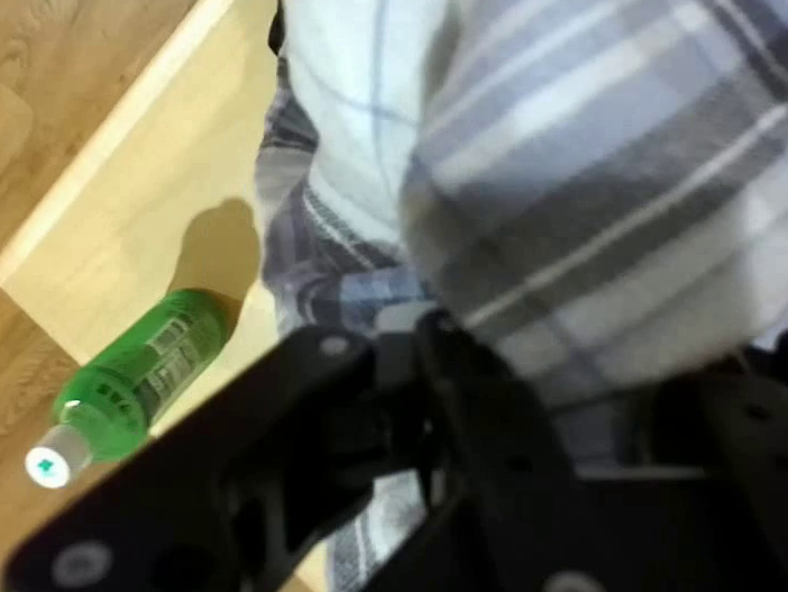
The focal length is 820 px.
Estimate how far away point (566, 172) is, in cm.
11.7
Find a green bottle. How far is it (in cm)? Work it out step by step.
Position in the image: (125, 388)
Edges: (91, 361), (157, 417)
Span in pixels = sqrt((157 - 91)^2 + (417 - 361)^2) = 87 px
Physical span ≈ 6.0 cm
Depth = focal length * physical span / span in pixels = 820 * 6.0 / 87 = 56.6 cm
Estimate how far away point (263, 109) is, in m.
0.627
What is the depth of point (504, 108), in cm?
12.0
